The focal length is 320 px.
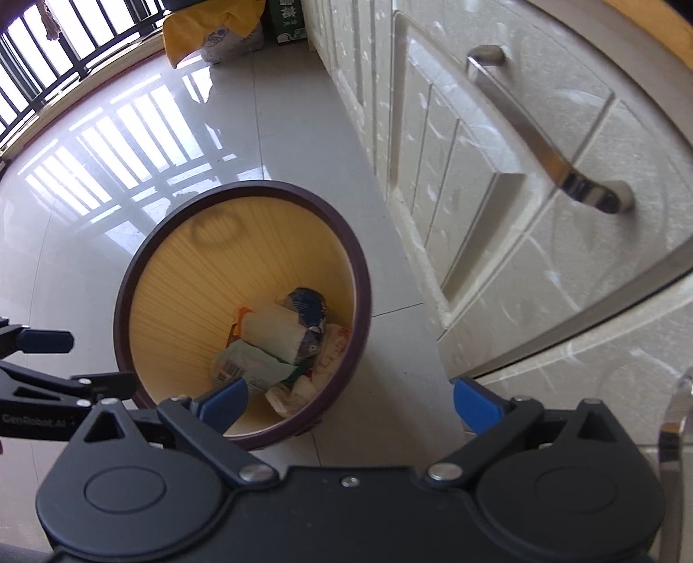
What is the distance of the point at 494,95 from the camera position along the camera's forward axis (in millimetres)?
102

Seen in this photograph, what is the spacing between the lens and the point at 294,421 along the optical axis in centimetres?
21.4

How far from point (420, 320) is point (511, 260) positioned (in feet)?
1.073

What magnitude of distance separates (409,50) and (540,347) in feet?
0.840

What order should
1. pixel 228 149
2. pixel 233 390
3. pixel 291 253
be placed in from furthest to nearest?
pixel 228 149
pixel 291 253
pixel 233 390

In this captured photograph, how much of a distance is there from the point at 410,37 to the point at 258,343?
1.307ft

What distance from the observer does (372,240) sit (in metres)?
0.558

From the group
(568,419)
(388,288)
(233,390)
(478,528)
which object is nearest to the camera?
(478,528)

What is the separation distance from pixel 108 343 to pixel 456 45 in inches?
28.69

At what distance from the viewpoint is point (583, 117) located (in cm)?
8.4

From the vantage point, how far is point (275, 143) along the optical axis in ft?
2.177

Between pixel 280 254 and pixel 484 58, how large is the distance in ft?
1.081

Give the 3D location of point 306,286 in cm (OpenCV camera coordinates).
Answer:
(-7.0, -2.1, 47.0)

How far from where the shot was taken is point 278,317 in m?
0.425

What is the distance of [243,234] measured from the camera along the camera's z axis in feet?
1.149

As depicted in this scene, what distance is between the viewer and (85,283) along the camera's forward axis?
0.582 metres

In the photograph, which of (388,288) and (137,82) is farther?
(137,82)

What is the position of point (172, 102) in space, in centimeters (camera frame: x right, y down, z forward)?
(-60.8, -66.2, 80.3)

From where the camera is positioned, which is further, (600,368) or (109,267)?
(109,267)

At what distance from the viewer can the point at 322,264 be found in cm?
37.3

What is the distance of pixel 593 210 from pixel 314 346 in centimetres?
38.8

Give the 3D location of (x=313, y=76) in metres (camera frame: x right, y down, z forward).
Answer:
(-0.117, -0.641, 0.756)

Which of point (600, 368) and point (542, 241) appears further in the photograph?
point (542, 241)
